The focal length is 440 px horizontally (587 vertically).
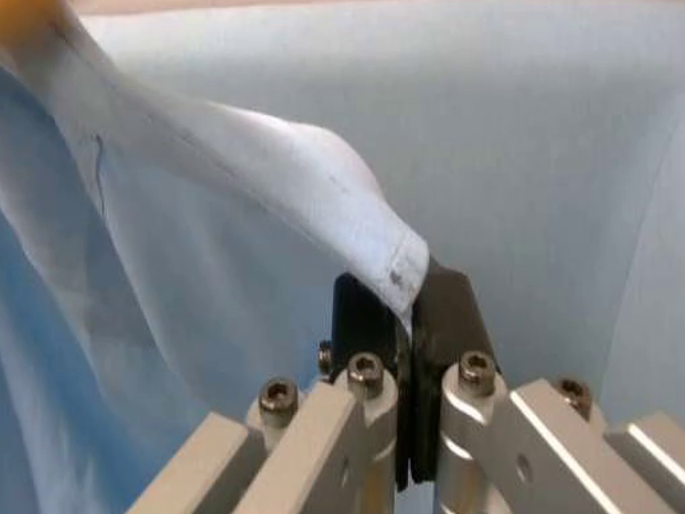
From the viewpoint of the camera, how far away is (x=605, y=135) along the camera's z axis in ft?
1.396

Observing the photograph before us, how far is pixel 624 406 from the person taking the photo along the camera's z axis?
0.437 metres

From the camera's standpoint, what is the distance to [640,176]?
1.370ft

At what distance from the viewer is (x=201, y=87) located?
0.589 m

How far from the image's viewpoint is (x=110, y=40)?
2.125 ft

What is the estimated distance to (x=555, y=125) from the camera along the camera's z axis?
443 millimetres
